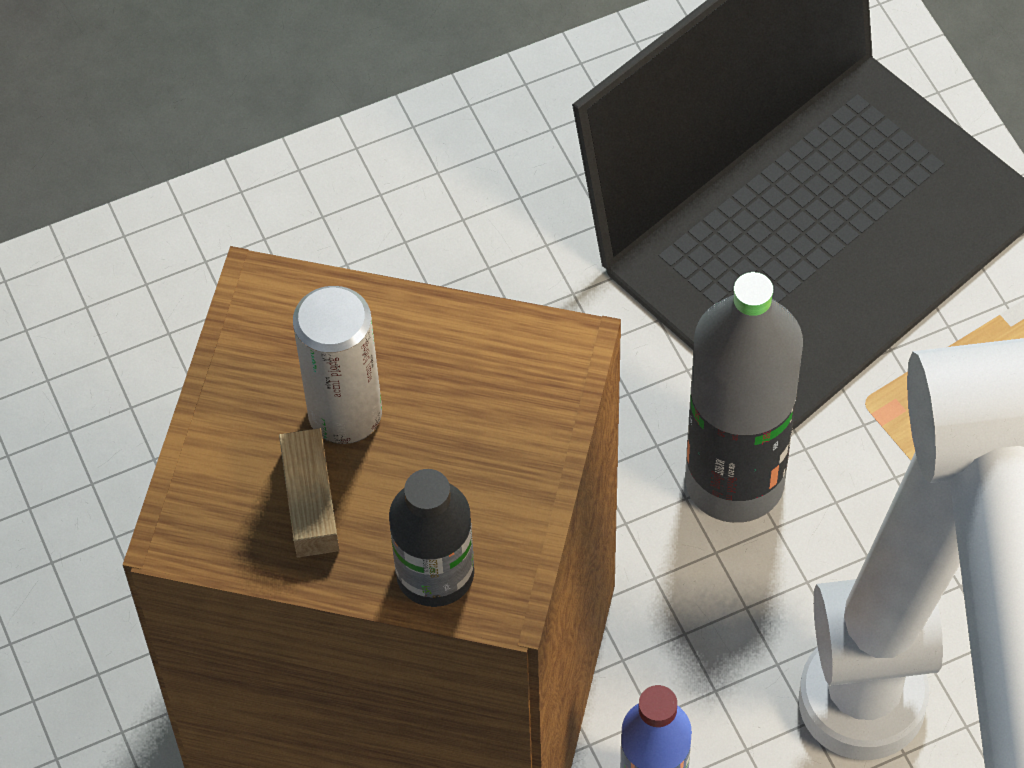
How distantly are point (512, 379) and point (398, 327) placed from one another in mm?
95

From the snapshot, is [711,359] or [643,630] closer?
[711,359]

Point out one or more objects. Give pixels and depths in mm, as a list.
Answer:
- can [338,363]: 1933 mm

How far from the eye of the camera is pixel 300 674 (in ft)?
6.794

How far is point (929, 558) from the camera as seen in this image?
195.6cm

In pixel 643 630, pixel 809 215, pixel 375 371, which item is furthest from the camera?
pixel 809 215

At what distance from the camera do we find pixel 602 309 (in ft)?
8.528

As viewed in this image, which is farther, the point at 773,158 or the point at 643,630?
the point at 773,158

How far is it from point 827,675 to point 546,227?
22.66 inches

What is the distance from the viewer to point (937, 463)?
67.49 inches

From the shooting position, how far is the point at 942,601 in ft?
8.016

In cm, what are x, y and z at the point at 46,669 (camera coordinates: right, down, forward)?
(-39.6, 24.3, 242.8)

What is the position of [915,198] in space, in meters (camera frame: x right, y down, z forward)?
(0.373, -0.171, 2.640)

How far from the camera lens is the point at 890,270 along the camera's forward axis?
260.0 centimetres

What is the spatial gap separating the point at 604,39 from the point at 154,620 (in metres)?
0.933

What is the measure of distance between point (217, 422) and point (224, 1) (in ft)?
6.423

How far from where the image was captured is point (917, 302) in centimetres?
258.2

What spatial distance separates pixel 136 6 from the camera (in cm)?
391.2
